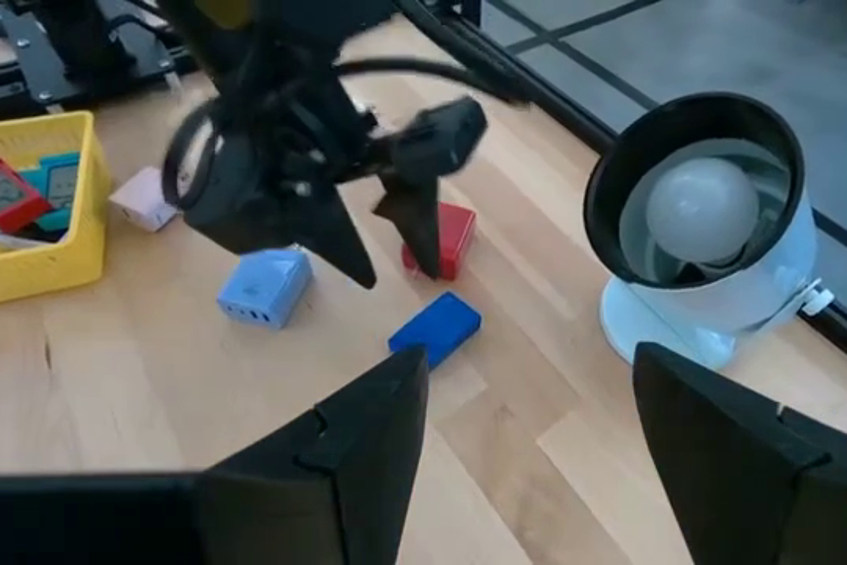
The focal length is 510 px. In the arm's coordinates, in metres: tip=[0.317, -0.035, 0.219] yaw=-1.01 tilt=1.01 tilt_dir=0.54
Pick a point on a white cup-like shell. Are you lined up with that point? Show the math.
White cup-like shell: pixel (756, 292)
Spot straight below the gripper: (493, 552)
Gap right in the image ≈ 0.133 m
Gap up in the image ≈ 0.102 m
Image right, in the arm's axes = (cos(yaw), sin(yaw)) = (cos(-1.01), sin(-1.01)) = (0.532, -0.847)
Image up, in the arm's axes = (-sin(yaw), cos(yaw)) = (0.847, 0.532)
Move = gap right × image right + gap up × image up = 0.133 × (0.532, -0.847) + 0.102 × (0.847, 0.532) = (0.157, -0.058) m
Target = tip + move = (0.317, -0.035) + (0.157, -0.058) = (0.474, -0.093) m
Distance to move = √(0.157² + (-0.058)²) = 0.167 m
Lined up (within 0.02 m)? 0.167 ≥ 0.02, so no
